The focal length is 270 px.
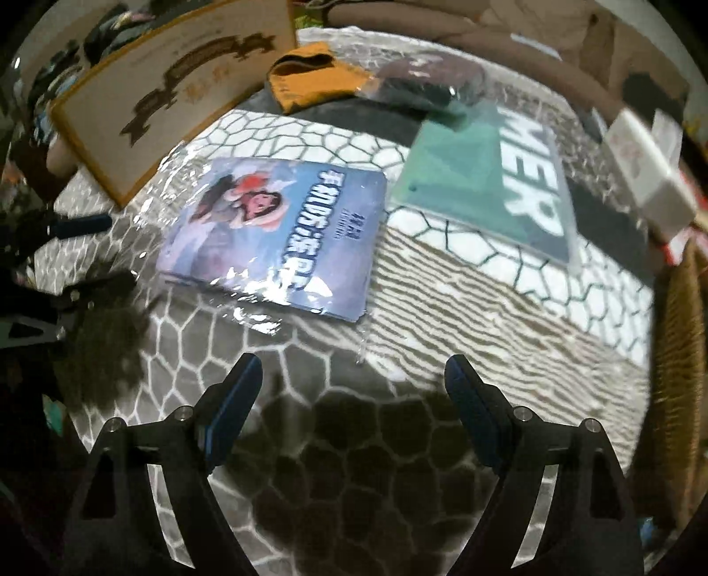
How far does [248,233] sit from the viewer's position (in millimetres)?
157

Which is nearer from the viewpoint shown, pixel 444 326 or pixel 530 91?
pixel 444 326

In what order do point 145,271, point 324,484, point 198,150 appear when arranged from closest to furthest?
point 324,484
point 145,271
point 198,150

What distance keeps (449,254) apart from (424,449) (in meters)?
0.123

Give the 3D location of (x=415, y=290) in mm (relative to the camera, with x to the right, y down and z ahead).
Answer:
(39, 3, 165)

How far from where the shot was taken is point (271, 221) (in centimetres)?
16.0

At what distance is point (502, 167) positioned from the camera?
21.0 centimetres

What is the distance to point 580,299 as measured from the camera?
0.518ft

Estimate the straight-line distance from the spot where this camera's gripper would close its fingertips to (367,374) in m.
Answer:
0.020

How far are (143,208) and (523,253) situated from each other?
0.342 m

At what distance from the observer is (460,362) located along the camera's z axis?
0.105 m

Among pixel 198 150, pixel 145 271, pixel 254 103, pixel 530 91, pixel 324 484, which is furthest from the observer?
pixel 530 91

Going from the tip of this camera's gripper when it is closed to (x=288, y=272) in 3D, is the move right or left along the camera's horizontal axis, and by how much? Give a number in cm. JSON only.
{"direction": "left", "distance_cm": 3.6}

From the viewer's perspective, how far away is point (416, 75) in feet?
0.691

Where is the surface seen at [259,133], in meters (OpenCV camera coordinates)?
(-0.097, -0.159, 0.242)

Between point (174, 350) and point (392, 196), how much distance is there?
18.7 cm

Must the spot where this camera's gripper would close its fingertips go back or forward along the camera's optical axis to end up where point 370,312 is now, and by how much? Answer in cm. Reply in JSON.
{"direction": "forward", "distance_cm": 3.0}

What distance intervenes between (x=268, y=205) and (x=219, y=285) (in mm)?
60

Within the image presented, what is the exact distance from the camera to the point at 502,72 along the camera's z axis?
35.2 centimetres

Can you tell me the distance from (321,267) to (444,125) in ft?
0.687

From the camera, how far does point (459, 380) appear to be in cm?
9.9

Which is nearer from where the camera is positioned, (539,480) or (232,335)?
(539,480)

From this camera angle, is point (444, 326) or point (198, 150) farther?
point (198, 150)

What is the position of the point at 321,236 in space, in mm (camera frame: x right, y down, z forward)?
(-18, -29, 157)

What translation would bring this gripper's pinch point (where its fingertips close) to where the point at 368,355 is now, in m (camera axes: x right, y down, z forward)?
(0.008, 0.002, 0.020)

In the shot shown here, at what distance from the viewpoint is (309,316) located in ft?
0.523

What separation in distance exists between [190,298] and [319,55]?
35.5 centimetres
